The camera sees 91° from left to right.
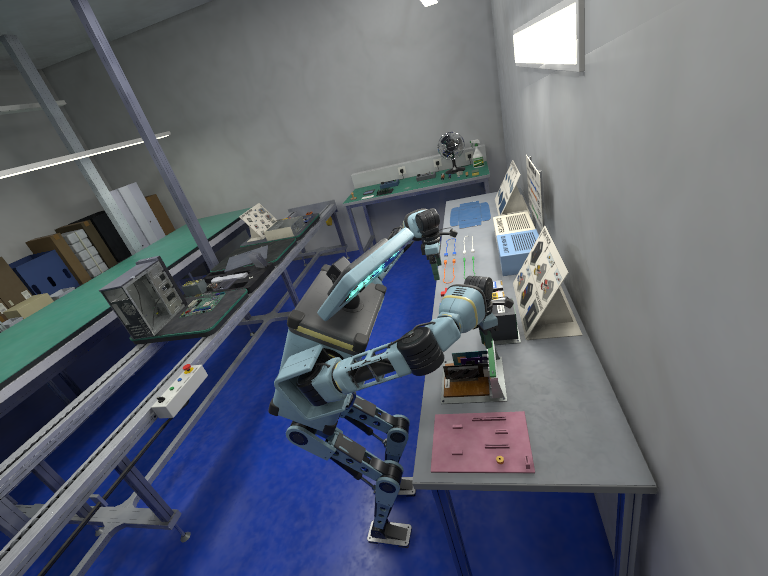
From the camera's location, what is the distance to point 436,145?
13.529 feet

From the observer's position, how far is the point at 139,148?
476.0 cm

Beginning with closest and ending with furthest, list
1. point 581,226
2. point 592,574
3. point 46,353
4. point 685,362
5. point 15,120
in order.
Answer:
point 685,362
point 581,226
point 592,574
point 46,353
point 15,120

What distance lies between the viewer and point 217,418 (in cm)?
273.4

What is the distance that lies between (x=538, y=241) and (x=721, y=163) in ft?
3.713

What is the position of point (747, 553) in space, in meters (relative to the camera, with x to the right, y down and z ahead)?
(0.536, 0.391, 0.560)

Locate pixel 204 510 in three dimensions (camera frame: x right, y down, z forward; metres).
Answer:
(-0.988, 1.224, 2.090)

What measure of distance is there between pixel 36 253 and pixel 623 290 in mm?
5143

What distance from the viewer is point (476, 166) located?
3858 mm

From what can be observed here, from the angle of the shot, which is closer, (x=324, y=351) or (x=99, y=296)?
(x=324, y=351)

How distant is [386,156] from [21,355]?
3.542 m

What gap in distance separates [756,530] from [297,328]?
99.4 centimetres

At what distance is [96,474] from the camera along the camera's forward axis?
1571mm

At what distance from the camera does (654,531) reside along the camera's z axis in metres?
0.951

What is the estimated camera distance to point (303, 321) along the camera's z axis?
1107 millimetres

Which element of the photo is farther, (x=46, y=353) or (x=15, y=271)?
(x=15, y=271)

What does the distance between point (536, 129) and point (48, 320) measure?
11.815 feet

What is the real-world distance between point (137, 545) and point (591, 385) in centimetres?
236.4

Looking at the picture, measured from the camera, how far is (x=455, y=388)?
4.179 feet

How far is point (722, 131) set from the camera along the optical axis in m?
0.490

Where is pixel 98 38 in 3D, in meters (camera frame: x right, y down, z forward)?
(-1.932, -1.688, 2.570)

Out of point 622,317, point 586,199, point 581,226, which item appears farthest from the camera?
point 581,226

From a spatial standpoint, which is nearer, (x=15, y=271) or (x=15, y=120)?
(x=15, y=271)
